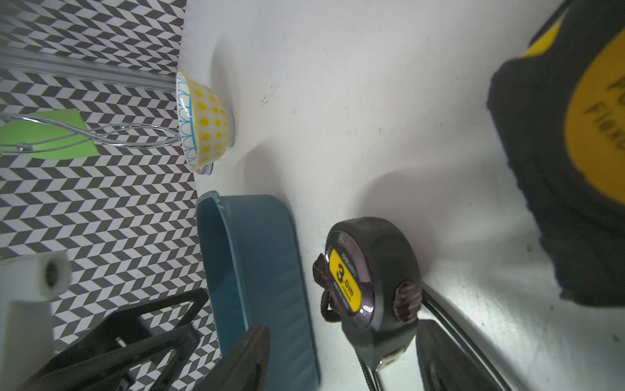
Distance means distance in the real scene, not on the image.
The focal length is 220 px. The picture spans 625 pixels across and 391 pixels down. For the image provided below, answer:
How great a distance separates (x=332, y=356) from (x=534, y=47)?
0.753 feet

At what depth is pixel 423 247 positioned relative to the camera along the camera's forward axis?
0.120m

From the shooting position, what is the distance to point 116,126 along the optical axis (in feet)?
1.721

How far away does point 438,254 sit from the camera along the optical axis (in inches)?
4.50

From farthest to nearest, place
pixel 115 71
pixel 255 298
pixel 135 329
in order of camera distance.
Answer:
pixel 115 71, pixel 135 329, pixel 255 298

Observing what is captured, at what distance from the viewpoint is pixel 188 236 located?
1.993ft

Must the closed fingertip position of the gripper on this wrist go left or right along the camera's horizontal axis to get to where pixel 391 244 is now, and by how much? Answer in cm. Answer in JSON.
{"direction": "right", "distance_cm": 2.7}

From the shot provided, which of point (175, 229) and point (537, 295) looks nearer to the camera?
point (537, 295)

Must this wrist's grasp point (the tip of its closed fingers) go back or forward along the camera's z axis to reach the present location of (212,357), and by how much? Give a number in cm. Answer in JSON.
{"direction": "back", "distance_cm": 1.9}

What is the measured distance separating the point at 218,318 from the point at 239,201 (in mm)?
195

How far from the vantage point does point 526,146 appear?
0.063 meters

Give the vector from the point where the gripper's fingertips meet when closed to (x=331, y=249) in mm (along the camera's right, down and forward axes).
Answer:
(-1, -26, 29)

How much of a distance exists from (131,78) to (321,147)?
25.35 inches

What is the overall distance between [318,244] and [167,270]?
577 millimetres

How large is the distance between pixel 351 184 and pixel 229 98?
0.238 m

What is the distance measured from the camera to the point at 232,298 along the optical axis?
0.306m

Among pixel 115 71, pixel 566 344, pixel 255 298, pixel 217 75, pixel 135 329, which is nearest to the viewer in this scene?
pixel 566 344

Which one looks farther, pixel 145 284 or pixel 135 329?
pixel 145 284

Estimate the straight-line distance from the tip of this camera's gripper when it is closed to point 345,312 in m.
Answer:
0.023

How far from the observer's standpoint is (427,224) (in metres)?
0.116

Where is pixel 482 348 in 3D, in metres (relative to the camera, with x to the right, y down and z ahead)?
(0.076, 0.066, 0.105)

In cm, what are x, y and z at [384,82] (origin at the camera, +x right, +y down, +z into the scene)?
(3.4, -6.2, 12.2)

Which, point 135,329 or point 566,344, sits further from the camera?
point 135,329

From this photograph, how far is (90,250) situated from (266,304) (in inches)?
22.18

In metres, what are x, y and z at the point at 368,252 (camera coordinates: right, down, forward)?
(0.020, 0.021, 0.100)

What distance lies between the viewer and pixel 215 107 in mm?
267

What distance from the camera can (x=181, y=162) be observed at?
60.5cm
